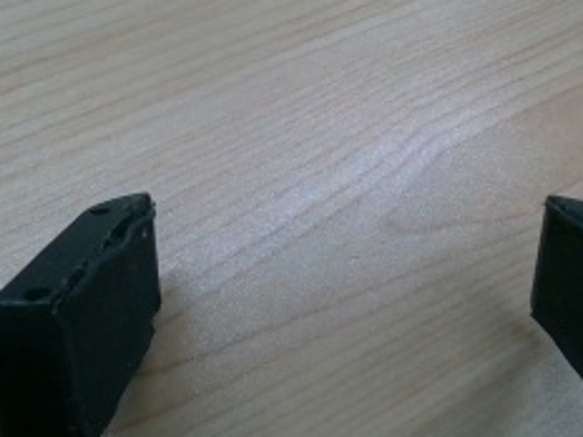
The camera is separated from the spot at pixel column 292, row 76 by 13.6 cm.
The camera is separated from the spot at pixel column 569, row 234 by 8.2 cm.
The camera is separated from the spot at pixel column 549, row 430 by 9.9 cm.
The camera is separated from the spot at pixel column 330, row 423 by 9.8 cm.
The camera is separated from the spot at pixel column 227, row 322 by 10.6 cm.
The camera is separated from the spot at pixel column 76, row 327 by 6.6 cm.
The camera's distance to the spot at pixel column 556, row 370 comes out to 10.5 cm.
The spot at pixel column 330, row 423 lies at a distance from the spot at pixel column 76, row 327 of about 5.2 cm.
